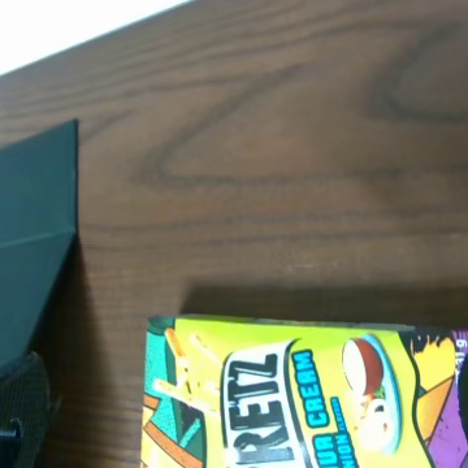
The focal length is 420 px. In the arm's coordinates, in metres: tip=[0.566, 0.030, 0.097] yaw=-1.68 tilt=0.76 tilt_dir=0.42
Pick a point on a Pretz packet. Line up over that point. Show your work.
Pretz packet: pixel (274, 394)
Where the gripper would land: (330, 360)
Gap right in the image ≈ -0.023 m
Gap up in the image ≈ -0.014 m
Image right, in the arm's axes = (cos(yaw), sin(yaw)) = (cos(-1.68), sin(-1.68)) = (-0.109, -0.994)
Image up, in the arm's axes = (-sin(yaw), cos(yaw)) = (0.994, -0.109)
Move = gap right · image right + gap up · image up = -0.023 · (-0.109, -0.994) + (-0.014) · (0.994, -0.109) = (-0.011, 0.024) m
Target = tip + move = (0.566, 0.030) + (-0.011, 0.024) = (0.555, 0.054) m
Length of the move = √((-0.011)² + 0.024²) = 0.026 m
Lined up already (within 0.02 m)? 0.026 ≥ 0.02, so no
